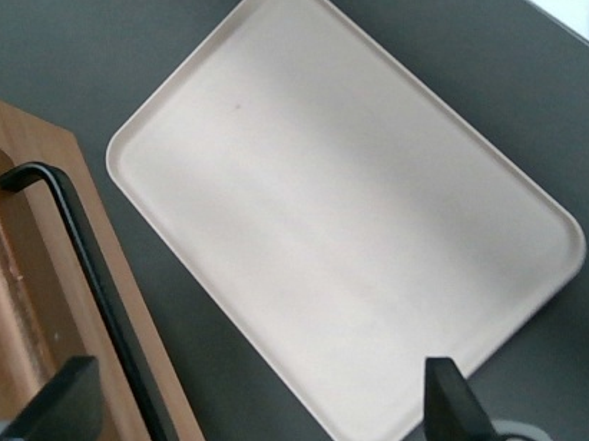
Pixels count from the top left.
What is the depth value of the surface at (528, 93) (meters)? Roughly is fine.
The depth is 0.47 meters.

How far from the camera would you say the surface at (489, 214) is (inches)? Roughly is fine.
Maybe 19 inches.

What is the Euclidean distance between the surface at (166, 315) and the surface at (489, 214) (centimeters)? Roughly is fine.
About 31 centimeters, straight-line.

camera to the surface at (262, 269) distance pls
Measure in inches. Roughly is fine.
It's roughly 20 inches from the lens.

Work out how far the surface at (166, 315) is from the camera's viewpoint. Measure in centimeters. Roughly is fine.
Around 53 centimeters.

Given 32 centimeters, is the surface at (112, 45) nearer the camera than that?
no

